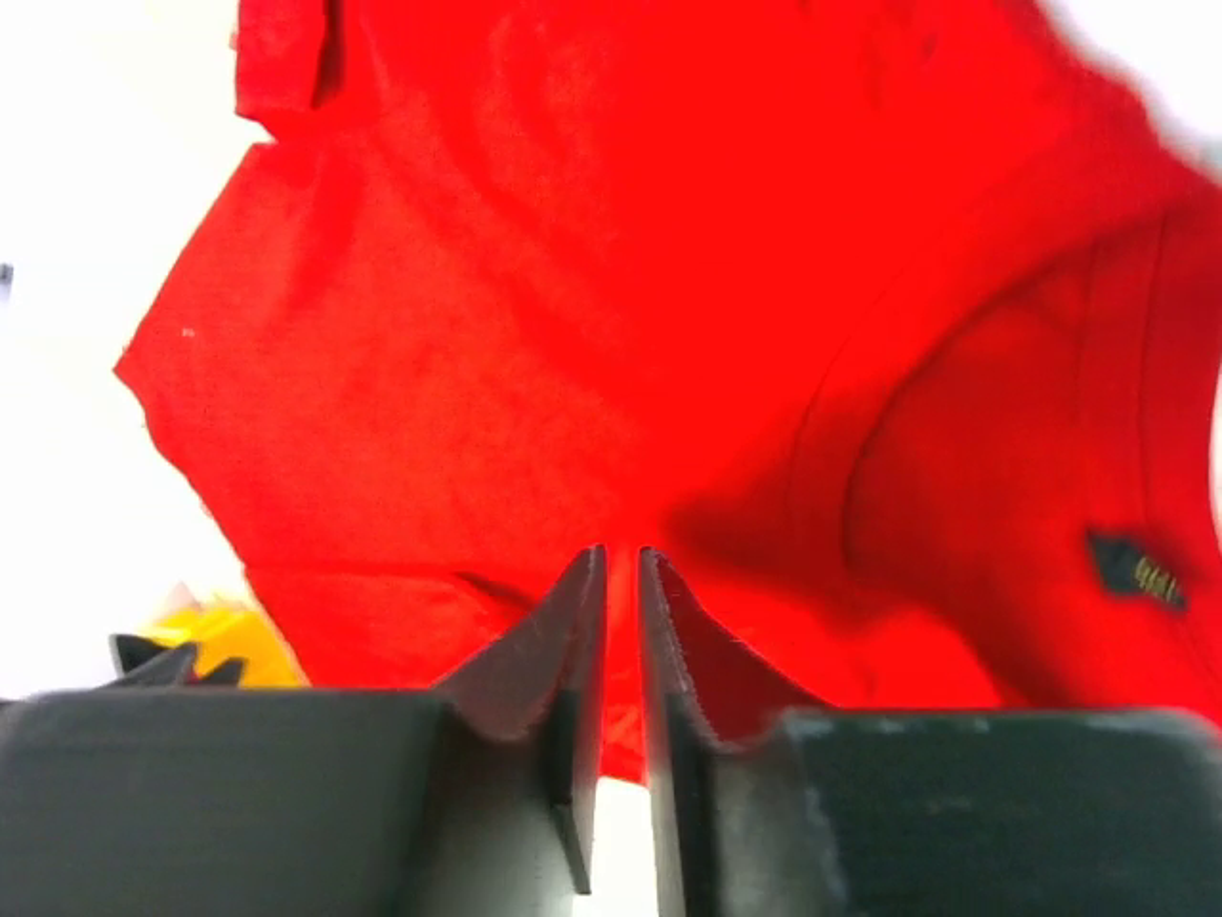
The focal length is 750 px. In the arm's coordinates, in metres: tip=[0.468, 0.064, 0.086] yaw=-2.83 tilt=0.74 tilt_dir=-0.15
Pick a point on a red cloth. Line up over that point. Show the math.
Red cloth: pixel (821, 300)
Where the gripper would land: (792, 425)
Gap right in the image: about 0.003 m
Gap up in the image: about 0.036 m
Image right, in the arm's axes = (cos(yaw), sin(yaw)) = (cos(-2.83), sin(-2.83)) = (-0.952, -0.307)
Image up, in the arm's axes = (-sin(yaw), cos(yaw)) = (0.307, -0.952)
Move = gap right * image right + gap up * image up = 0.003 * (-0.952, -0.307) + 0.036 * (0.307, -0.952) = (0.008, -0.035) m
Target = tip + move = (0.468, 0.064) + (0.008, -0.035) = (0.476, 0.029) m
Distance to move = sqrt(0.008^2 + (-0.035)^2) = 0.036 m
Lined up before moving (within 0.02 m)? 0.036 >= 0.02, so no
